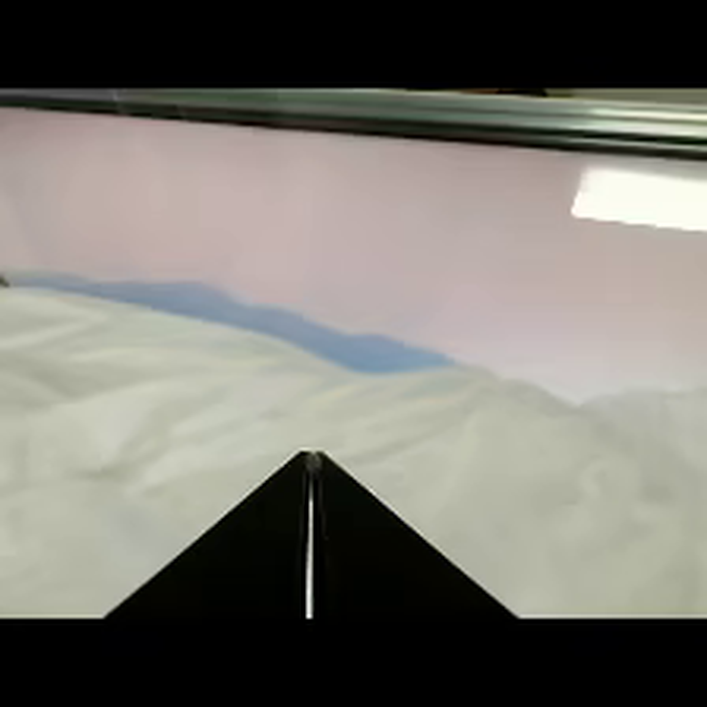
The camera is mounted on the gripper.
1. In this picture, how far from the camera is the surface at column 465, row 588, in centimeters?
roughly 15.3 cm
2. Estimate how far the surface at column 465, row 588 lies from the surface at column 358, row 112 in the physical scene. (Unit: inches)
roughly 37.1 in
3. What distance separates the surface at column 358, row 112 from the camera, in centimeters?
roughly 99.3 cm
